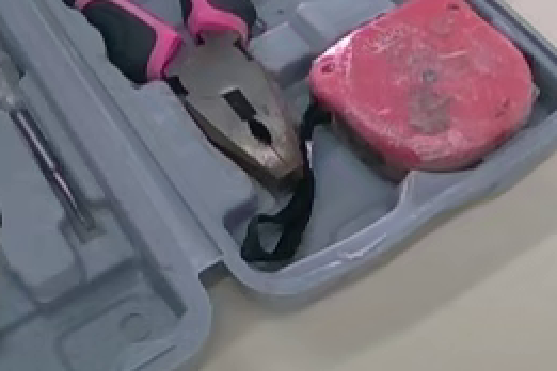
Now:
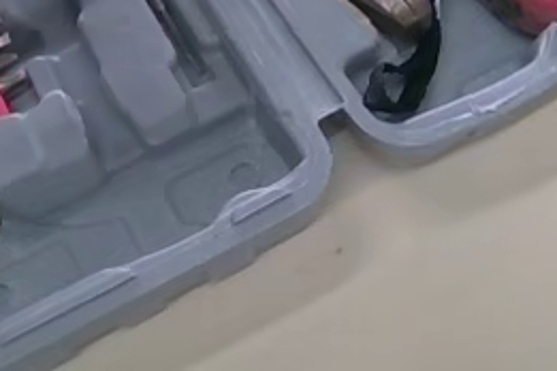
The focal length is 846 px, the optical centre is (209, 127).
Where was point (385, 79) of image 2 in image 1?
[260, 230]
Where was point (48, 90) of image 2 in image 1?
out of view
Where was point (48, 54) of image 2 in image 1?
out of view
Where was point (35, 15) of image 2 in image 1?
out of view
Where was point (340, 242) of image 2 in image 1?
out of view
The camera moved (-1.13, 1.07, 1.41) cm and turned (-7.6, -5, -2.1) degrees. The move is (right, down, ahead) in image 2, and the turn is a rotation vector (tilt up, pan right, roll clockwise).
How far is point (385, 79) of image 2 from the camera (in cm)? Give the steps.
Match in image 1: (260, 230)
Lens distortion: small
Corrected for the turn = (260, 230) rotated by (7.6, 5, 2.1) degrees = (332, 121)
Shift in x = 332 − 385 = -53 px
Pixels from centre = 332 − 209 = 123 px
Depth = (focal length × move right − pixels from centre × move ahead) ÷ shift = (846 × (-1.13) − 123 × 1.41) ÷ (-53) = (-955.98 − 173.43) ÷ (-53) = -1129.41 ÷ (-53) = 21.3 cm
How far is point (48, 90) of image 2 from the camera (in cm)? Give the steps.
Match in image 1: out of view, so can't triangulate
Depth by eye ≈ 23.1 cm
